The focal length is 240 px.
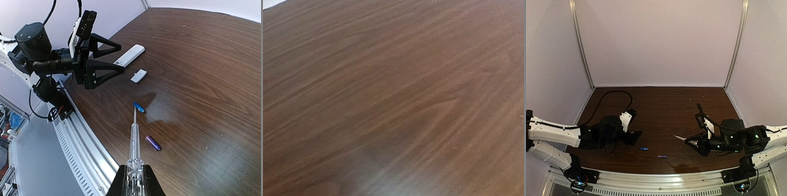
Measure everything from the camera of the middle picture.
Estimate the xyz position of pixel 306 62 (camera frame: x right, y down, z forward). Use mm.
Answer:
(-129, -55, 345)

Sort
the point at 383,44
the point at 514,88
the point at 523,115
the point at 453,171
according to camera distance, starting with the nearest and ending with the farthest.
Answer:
the point at 453,171 < the point at 523,115 < the point at 514,88 < the point at 383,44

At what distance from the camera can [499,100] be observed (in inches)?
12.03

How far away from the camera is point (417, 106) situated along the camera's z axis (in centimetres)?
29.5

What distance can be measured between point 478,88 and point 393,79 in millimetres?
118

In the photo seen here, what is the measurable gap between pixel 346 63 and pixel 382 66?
2.05 inches

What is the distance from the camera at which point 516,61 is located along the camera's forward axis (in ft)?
1.183

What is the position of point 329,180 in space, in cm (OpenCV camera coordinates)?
(-6.5, 8.4, 23.1)

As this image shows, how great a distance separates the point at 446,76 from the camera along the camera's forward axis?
1.085 feet

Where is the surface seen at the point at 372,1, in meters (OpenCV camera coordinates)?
(-0.039, -0.198, 0.470)

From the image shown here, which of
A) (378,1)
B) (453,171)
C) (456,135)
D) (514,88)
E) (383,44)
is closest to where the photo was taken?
(453,171)

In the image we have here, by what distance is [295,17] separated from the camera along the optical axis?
17.11 inches

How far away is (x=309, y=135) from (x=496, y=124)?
22.5cm

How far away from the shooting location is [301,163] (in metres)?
0.241

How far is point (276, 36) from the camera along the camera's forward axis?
15.53 inches

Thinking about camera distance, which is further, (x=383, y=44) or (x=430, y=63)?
(x=383, y=44)

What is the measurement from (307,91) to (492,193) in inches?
10.09

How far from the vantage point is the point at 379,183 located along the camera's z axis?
0.231 metres

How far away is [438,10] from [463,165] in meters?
0.314

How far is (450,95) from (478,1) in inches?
11.64

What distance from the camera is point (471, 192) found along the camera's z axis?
22.7cm

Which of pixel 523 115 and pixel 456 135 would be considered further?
pixel 523 115

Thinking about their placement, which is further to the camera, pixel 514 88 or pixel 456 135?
pixel 514 88
